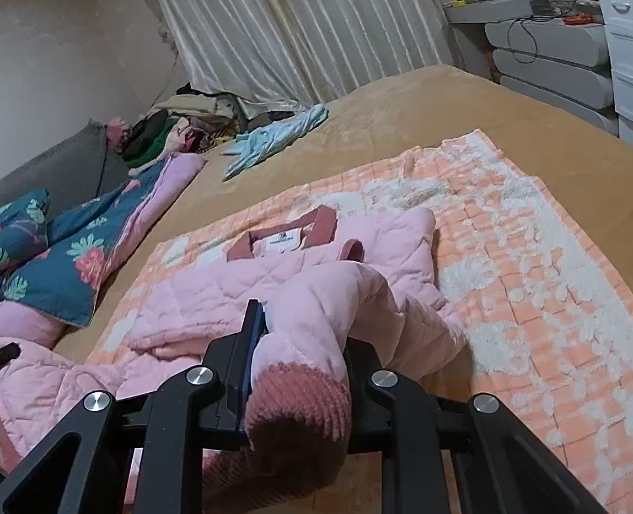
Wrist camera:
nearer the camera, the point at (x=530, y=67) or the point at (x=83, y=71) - The point at (x=530, y=67).
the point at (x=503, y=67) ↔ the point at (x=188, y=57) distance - 2.46 m.
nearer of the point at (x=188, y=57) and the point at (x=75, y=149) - The point at (x=75, y=149).
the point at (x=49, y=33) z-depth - 1.66 m.
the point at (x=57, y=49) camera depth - 1.75 m.
